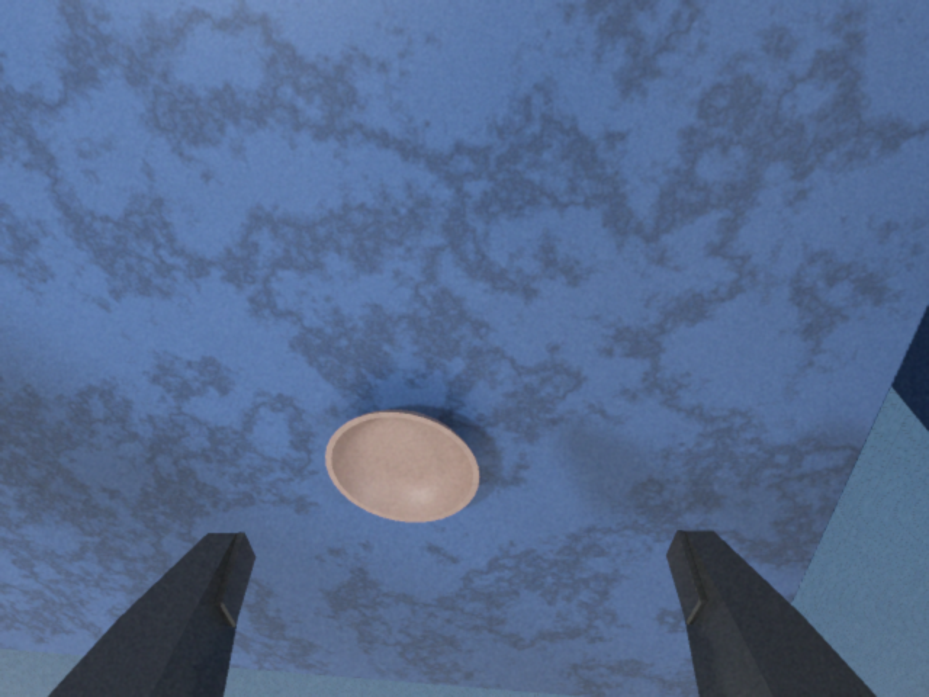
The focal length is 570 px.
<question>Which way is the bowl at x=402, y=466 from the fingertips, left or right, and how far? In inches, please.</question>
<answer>1.2 in left</answer>
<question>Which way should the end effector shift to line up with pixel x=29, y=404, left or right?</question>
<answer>left</answer>
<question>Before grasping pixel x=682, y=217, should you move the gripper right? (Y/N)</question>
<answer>Y</answer>
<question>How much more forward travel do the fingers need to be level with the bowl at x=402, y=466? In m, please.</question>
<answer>0.117 m</answer>
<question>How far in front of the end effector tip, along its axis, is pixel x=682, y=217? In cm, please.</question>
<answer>12.3 cm</answer>
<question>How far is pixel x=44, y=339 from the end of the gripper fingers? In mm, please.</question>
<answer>262 mm</answer>
